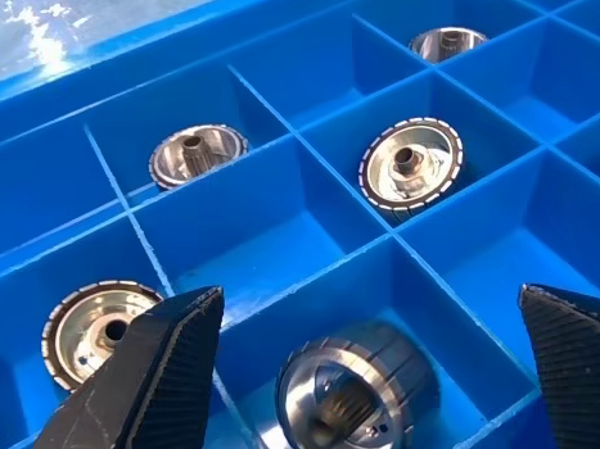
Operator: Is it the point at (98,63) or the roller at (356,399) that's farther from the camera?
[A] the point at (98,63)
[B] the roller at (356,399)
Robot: A
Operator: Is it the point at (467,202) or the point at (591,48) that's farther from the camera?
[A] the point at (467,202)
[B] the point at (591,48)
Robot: B
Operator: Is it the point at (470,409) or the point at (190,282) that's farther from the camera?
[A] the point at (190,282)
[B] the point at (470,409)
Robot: A
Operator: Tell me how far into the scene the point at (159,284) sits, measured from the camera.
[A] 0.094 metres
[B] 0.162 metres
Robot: B
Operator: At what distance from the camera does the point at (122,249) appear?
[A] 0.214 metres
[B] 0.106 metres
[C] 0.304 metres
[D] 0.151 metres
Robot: D
